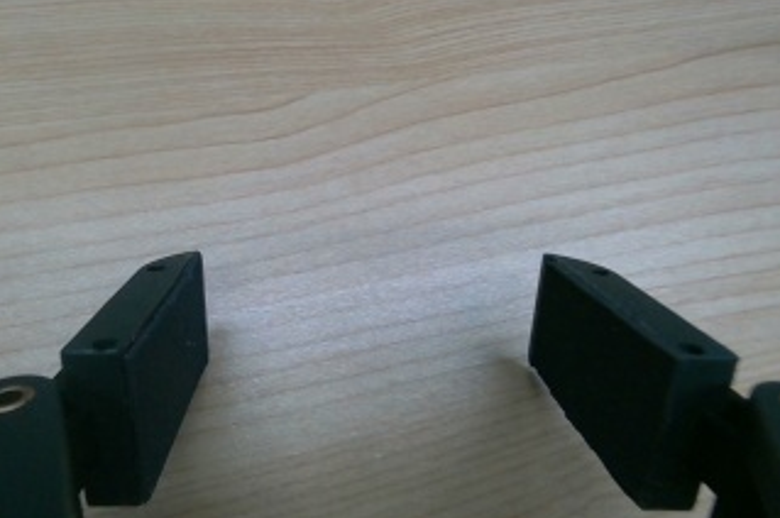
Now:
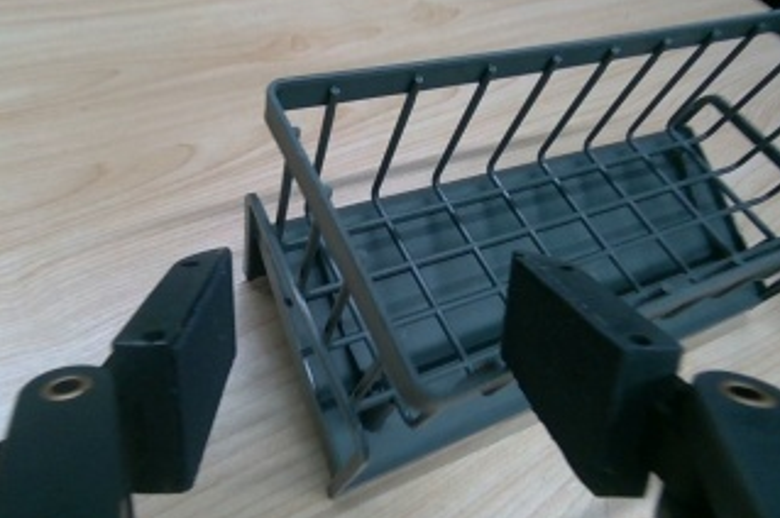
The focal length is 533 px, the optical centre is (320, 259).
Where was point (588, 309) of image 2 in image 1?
on the gripper
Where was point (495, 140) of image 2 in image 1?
out of view
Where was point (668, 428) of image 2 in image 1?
on the gripper
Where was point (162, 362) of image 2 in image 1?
on the gripper
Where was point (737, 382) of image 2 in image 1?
on the gripper
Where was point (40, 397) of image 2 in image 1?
on the gripper
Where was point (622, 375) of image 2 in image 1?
on the gripper
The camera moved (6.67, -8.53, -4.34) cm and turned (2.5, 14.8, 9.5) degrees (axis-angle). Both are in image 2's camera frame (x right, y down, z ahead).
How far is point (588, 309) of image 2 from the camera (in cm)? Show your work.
Same point in image 1: it moves with the camera, so can't triangulate
Estimated depth: about 7.9 cm
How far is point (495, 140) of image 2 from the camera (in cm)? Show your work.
Same point in image 1: out of view, so can't triangulate
Estimated depth: about 30.1 cm
